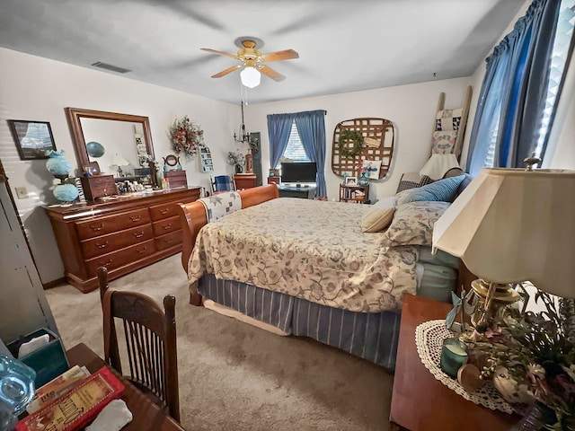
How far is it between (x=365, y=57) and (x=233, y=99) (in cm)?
267

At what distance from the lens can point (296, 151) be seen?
192 inches

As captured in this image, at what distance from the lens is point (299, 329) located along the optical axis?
1730mm

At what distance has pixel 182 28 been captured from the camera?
1.92 meters

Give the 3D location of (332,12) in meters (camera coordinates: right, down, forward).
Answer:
(0.34, -1.51, 1.73)

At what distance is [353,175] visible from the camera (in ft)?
14.4

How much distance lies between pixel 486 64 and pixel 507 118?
56.9 inches

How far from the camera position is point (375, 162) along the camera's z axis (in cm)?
415

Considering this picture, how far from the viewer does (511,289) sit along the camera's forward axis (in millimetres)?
703

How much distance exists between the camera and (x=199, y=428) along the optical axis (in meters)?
1.21

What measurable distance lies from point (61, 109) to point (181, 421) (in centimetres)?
320

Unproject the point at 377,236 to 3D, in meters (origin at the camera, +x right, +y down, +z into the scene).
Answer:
(0.66, 0.15, 1.70)

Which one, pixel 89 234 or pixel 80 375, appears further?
pixel 89 234

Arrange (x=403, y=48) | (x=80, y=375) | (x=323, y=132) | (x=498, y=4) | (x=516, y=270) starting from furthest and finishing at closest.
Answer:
(x=323, y=132), (x=403, y=48), (x=498, y=4), (x=80, y=375), (x=516, y=270)

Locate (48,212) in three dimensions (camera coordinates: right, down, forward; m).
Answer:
(-2.50, -0.03, 2.43)

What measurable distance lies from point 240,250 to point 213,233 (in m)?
0.30

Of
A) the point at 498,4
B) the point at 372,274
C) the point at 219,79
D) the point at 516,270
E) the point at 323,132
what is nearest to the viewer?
the point at 516,270

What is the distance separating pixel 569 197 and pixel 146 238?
343 centimetres

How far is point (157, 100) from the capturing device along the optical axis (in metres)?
3.46

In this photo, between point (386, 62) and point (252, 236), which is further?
point (386, 62)

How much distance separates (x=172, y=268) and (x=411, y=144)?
4.07 metres

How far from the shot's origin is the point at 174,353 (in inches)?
28.9

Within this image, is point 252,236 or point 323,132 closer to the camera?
point 252,236
